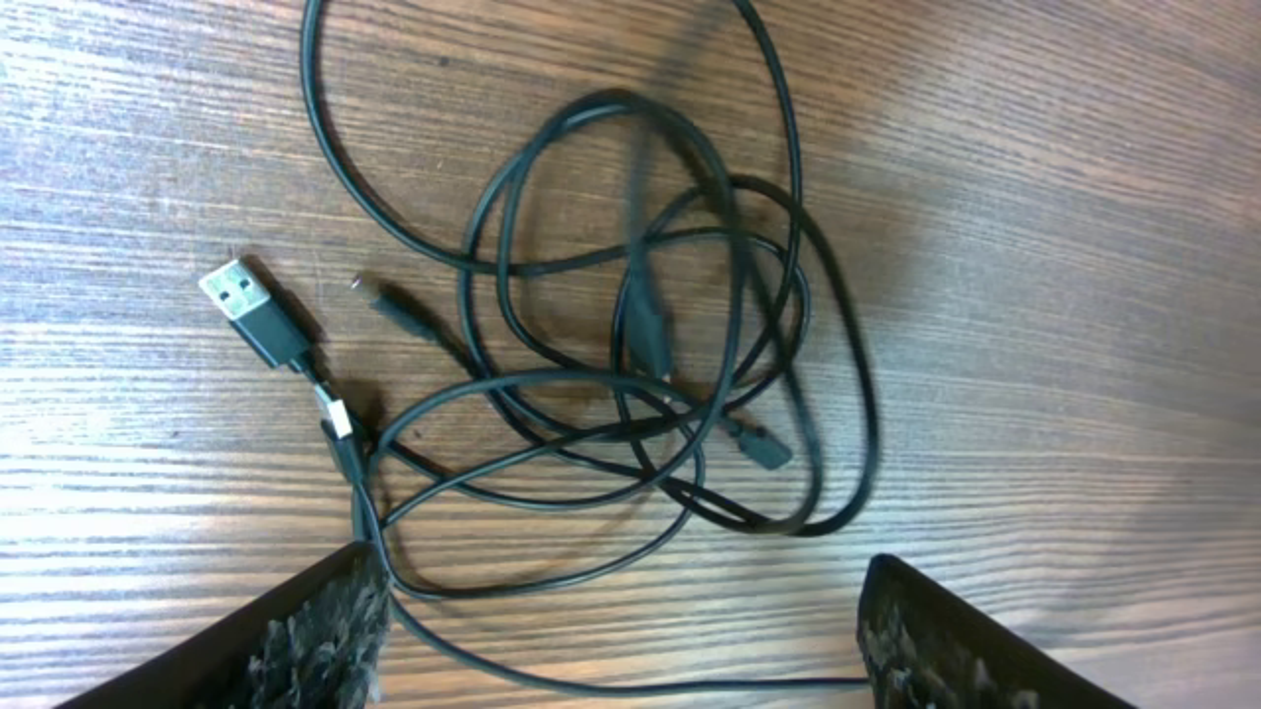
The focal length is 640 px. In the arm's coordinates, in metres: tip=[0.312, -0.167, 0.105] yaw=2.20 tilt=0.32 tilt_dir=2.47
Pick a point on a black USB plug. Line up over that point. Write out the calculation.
Black USB plug: pixel (257, 314)
Spot straight below the gripper: (515, 331)
Gap right in the image ≈ -0.069 m
Gap up in the image ≈ 0.013 m
Image right, in the arm's axes = (cos(yaw), sin(yaw)) = (cos(2.20), sin(2.20)) = (-0.589, 0.808)
Image up, in the arm's axes = (-sin(yaw), cos(yaw)) = (-0.808, -0.589)
Move = gap right · image right + gap up · image up = -0.069 · (-0.589, 0.808) + 0.013 · (-0.808, -0.589) = (0.030, -0.063) m
Target = tip + move = (0.312, -0.167) + (0.030, -0.063) = (0.342, -0.230) m
Length of the move = √(0.030² + (-0.063)²) = 0.070 m
Lined up to begin with (within 0.02 m)? 0.070 ≥ 0.02, so no
